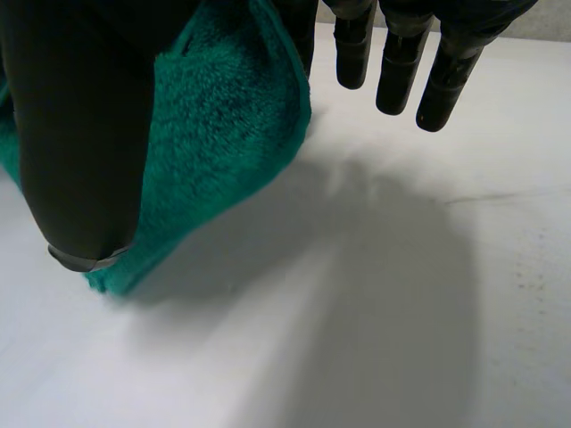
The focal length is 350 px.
(1) In this picture, how far from the camera is the point at <535, 22>?
A: 52.0 centimetres B: 101.1 centimetres
Solution: A
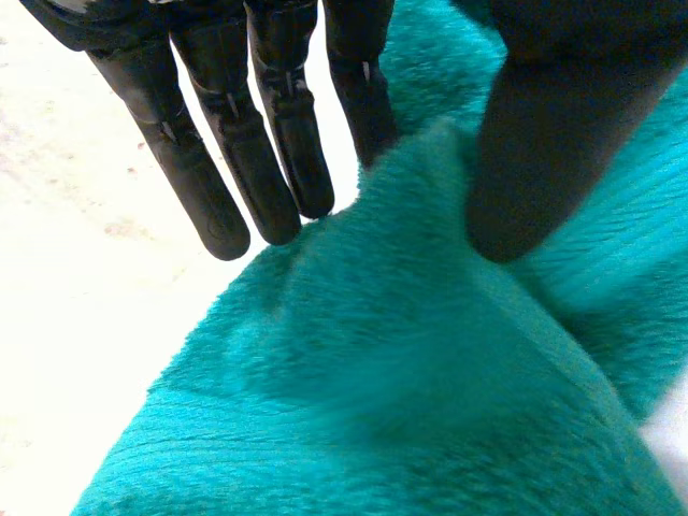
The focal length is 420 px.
(2) In this picture, how far from the camera is the point at <94, 329>?
A: 31.3 centimetres B: 56.0 centimetres C: 17.5 centimetres
Solution: B
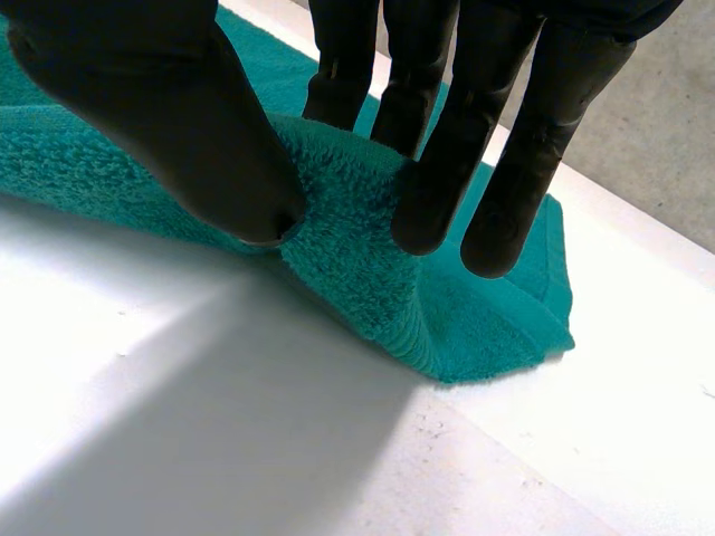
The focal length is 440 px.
(3) In this picture, how far from the camera is the point at <675, 379>?
A: 28.1 centimetres B: 47.5 centimetres
Solution: A
